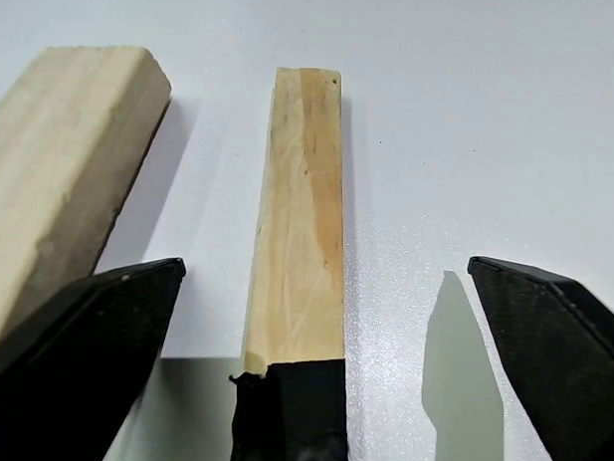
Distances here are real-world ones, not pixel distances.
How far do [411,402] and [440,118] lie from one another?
0.113 metres

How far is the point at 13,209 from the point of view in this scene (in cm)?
8.3

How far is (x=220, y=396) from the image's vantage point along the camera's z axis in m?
0.083

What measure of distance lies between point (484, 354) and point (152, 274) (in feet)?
0.317

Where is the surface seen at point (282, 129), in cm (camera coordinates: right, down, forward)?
(-0.9, -3.6, 11.1)

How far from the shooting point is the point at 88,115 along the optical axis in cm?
10.0

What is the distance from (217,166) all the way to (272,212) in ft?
0.131

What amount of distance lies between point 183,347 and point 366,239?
67 mm

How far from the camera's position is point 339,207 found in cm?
9.5

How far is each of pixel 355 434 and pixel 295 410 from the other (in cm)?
2.9

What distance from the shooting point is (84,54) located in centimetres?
11.4

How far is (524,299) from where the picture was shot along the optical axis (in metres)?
0.068

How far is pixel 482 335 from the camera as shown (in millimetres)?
91

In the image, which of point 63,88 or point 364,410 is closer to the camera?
point 364,410

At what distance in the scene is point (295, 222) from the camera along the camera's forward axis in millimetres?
91

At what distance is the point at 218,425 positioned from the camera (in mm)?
79

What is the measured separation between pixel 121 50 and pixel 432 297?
13.7cm

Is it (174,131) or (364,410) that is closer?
(364,410)

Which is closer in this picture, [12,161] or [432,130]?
[12,161]

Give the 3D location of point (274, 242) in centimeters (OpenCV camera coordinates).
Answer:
(-0.9, 0.3, 8.8)

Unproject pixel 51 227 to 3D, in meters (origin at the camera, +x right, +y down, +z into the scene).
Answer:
(-0.066, -0.001, 0.082)
